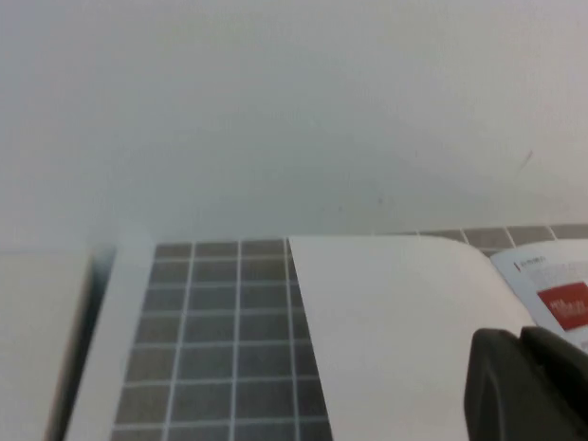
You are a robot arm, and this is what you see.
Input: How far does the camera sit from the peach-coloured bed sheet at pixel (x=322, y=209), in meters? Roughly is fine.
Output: I don't see a peach-coloured bed sheet.
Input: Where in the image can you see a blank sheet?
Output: (x=398, y=331)
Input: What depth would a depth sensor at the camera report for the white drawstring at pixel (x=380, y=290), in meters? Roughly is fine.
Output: I'd need a view that shows the white drawstring, and this one doesn't.
